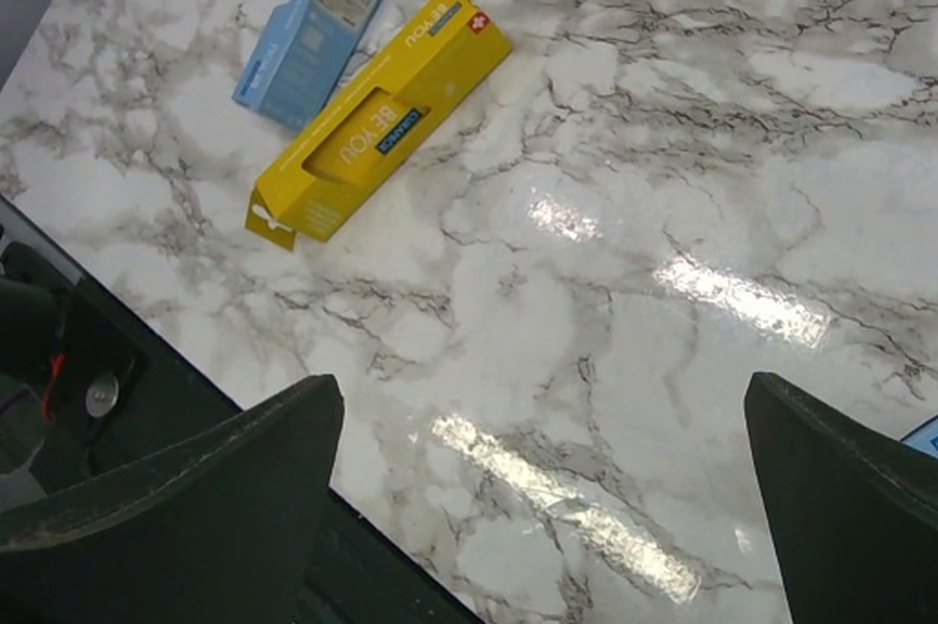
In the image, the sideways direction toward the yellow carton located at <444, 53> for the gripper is left.
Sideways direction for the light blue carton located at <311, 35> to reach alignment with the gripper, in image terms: right.
